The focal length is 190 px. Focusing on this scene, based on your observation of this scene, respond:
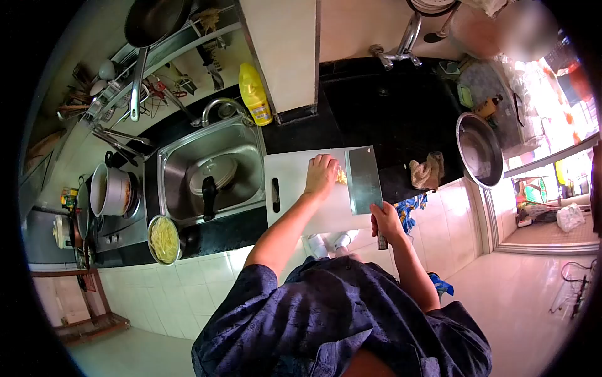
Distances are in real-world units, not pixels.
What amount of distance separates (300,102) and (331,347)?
1.955 ft

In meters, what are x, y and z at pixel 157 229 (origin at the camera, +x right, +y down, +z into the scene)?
(-0.587, 0.157, 0.540)

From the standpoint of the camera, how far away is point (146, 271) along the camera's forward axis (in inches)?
45.55

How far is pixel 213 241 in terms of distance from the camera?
1.974 ft

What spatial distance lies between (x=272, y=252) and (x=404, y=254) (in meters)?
0.307

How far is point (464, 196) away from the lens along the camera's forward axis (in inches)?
50.49

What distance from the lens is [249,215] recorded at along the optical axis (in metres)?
0.612

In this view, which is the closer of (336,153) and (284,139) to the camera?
(336,153)

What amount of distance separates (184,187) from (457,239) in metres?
1.948

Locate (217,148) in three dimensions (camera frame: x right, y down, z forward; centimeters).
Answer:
(-46.0, -19.2, 83.7)

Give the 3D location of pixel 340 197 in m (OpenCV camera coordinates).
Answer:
(0.087, 0.029, 0.598)

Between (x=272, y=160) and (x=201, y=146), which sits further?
(x=201, y=146)

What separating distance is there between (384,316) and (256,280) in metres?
0.220

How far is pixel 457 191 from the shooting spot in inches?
50.91

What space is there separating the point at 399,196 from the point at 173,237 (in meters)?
0.811

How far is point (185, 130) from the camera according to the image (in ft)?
2.584

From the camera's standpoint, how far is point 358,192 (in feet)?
1.747

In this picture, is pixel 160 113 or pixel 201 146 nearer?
pixel 160 113

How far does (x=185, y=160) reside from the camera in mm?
775

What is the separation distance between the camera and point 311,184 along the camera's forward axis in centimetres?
52.2

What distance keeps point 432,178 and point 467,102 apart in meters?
0.480
